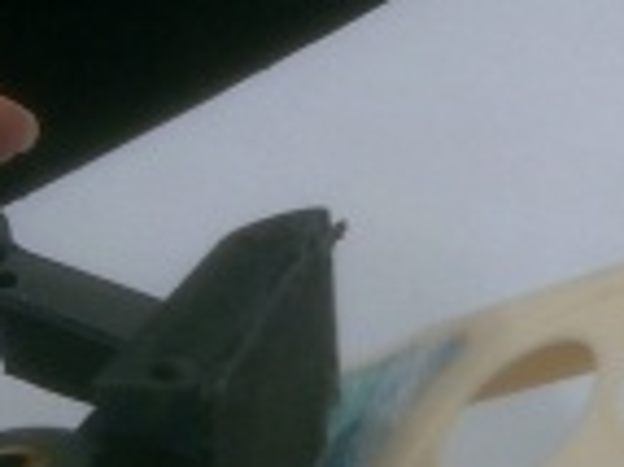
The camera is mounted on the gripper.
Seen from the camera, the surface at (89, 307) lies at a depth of 135 mm.
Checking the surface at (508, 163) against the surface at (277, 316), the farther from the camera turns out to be the surface at (508, 163).
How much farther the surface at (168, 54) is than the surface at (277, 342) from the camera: 762 mm.
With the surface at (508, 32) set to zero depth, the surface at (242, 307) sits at -322 mm.
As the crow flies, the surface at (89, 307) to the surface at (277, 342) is 52 mm.
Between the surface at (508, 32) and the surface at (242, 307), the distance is 348 mm.
